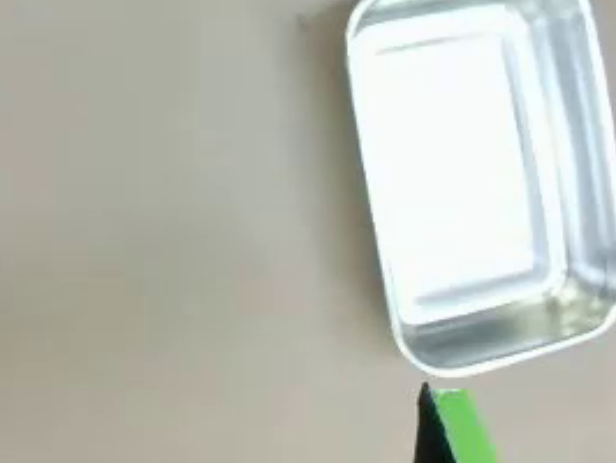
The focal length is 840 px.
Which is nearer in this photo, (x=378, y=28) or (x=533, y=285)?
(x=378, y=28)

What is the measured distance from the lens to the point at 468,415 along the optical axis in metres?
0.14

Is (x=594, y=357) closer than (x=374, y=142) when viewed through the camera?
No

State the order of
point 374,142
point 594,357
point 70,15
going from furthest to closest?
1. point 594,357
2. point 374,142
3. point 70,15

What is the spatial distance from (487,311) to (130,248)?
7.82 inches

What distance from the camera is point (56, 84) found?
0.41 meters

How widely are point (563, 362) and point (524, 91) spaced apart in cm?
15.7

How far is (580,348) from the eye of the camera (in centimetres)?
47.8

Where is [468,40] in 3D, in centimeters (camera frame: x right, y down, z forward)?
(8.9, -10.2, 44.4)

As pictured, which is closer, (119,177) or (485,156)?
(119,177)

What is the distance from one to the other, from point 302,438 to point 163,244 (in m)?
0.13

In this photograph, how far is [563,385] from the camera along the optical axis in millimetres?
479

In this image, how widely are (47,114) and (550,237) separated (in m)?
0.28

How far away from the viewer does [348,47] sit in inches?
15.34

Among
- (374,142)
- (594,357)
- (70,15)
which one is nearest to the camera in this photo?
(70,15)

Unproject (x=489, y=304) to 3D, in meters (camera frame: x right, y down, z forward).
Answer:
(0.102, 0.041, 0.464)

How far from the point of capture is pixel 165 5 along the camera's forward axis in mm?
413

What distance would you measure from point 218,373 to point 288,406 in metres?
0.04

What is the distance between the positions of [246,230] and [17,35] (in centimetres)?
15.5

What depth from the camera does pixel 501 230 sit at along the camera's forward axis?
460mm

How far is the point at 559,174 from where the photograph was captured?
1.491ft

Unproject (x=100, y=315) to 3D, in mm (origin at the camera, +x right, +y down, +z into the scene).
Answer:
(-106, 44, 423)

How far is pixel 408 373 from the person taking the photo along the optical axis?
458 millimetres
